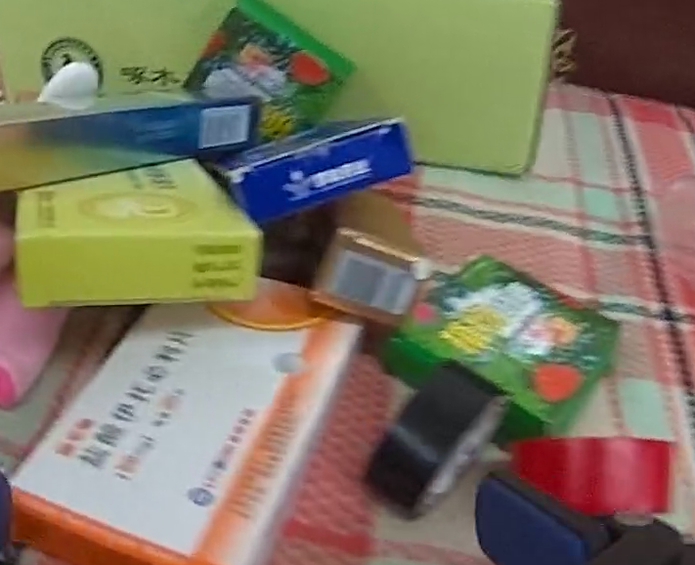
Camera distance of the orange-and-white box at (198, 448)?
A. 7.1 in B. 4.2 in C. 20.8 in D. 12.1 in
A. 7.1 in

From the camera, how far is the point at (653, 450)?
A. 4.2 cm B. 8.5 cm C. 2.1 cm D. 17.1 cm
D. 17.1 cm

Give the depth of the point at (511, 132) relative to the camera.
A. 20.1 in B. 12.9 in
B. 12.9 in

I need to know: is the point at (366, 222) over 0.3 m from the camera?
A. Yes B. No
B. No

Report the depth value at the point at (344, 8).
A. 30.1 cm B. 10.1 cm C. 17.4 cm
A. 30.1 cm

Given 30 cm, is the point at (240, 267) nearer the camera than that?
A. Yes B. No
A. Yes

